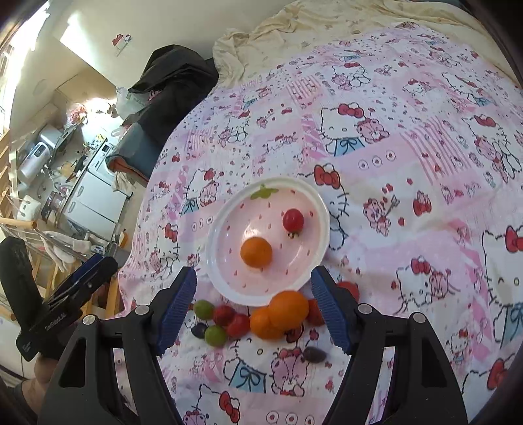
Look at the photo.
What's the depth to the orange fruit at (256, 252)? around 26.0 cm
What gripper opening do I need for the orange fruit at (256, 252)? around 4.4 cm
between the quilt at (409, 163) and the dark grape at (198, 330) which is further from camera the dark grape
